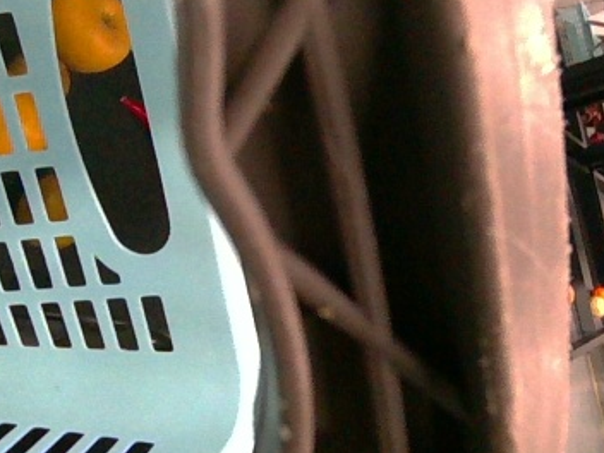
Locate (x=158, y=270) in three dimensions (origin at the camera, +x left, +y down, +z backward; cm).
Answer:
(5.2, 1.6, -25.2)

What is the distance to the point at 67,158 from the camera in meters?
0.248

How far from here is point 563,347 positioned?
73 millimetres

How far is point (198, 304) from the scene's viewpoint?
25.0 cm

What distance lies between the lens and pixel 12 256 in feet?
0.878

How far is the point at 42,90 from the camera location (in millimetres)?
243

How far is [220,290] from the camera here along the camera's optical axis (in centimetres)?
24.5

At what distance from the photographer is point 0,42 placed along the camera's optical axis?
0.809 ft

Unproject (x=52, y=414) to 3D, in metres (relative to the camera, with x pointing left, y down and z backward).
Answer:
(0.100, 0.076, -0.275)

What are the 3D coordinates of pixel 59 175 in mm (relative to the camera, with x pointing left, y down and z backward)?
(87, -18, -250)

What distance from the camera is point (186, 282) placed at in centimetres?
24.9

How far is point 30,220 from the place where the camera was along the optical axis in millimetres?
266
